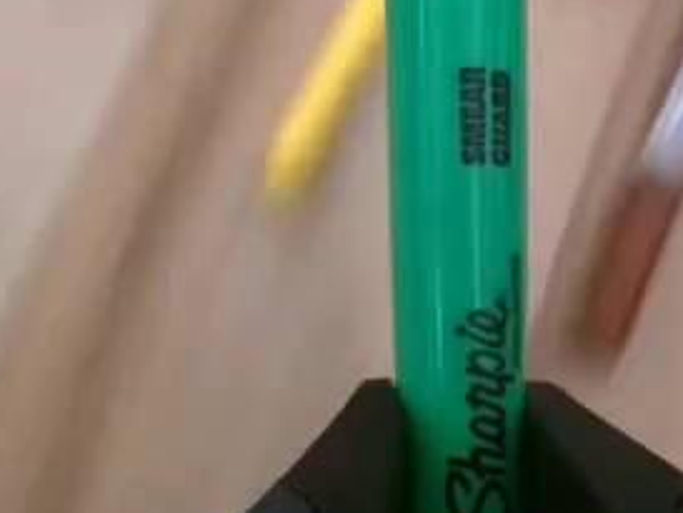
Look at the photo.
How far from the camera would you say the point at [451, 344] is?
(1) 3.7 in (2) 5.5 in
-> 1
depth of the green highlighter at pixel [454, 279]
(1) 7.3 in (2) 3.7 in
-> 2
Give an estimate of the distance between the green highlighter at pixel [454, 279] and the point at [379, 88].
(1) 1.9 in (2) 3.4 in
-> 2
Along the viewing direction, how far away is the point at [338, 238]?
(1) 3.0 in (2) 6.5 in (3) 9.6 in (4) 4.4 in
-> 2
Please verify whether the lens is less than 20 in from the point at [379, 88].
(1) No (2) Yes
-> 2
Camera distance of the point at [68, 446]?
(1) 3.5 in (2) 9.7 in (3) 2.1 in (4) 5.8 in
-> 4
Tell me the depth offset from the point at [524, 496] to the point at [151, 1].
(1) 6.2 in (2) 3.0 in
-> 2
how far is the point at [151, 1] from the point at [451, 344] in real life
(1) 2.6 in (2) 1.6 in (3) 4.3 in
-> 3
